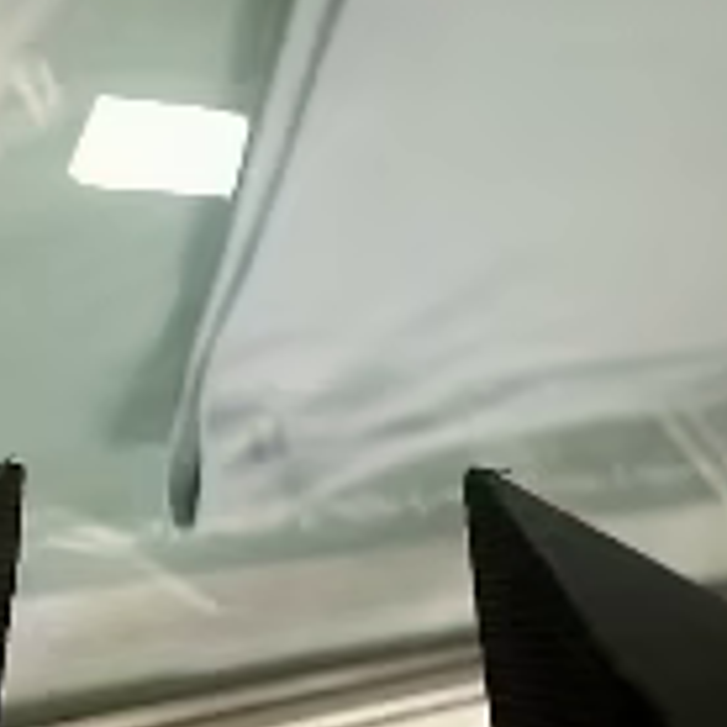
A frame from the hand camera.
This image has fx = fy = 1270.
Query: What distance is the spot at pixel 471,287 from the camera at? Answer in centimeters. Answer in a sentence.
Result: The range from the camera to the spot at pixel 471,287 is 26.7 centimeters.
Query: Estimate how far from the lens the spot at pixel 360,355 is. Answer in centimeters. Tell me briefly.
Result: The spot at pixel 360,355 sits 26.8 centimeters from the camera.
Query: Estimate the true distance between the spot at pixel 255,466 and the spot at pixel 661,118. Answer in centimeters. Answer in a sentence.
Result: The spot at pixel 255,466 and the spot at pixel 661,118 sit about 11.2 centimeters from each other.
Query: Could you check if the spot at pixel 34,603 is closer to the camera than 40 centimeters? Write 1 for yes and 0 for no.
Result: 1
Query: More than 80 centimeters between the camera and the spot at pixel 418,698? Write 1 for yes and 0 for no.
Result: 0
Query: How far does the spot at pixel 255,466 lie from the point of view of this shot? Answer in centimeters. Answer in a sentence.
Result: The distance between the lens and the spot at pixel 255,466 is 28.1 centimeters.
